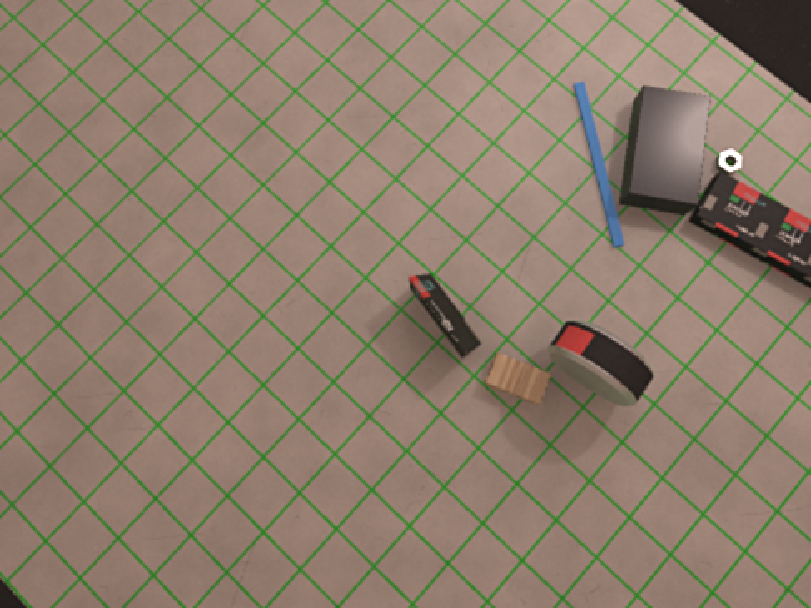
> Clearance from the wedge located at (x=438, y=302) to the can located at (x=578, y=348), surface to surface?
approximately 0.061 metres
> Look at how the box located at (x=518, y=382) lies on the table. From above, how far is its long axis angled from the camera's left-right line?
approximately 22°
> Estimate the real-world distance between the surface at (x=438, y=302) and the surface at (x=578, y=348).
approximately 0.128 metres
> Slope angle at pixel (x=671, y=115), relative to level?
approximately 0°
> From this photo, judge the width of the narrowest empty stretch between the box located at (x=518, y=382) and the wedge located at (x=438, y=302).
approximately 0.015 metres
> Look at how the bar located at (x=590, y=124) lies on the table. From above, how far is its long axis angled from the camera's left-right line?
approximately 80°
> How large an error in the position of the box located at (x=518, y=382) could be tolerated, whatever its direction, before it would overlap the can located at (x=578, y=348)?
approximately 0.009 metres
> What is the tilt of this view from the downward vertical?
approximately 10°
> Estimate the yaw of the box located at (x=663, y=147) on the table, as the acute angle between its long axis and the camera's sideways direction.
approximately 79°
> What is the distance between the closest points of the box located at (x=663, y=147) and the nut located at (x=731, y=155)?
approximately 0.023 metres
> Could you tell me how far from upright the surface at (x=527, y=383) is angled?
approximately 90°
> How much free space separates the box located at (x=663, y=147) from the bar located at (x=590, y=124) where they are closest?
approximately 0.005 metres
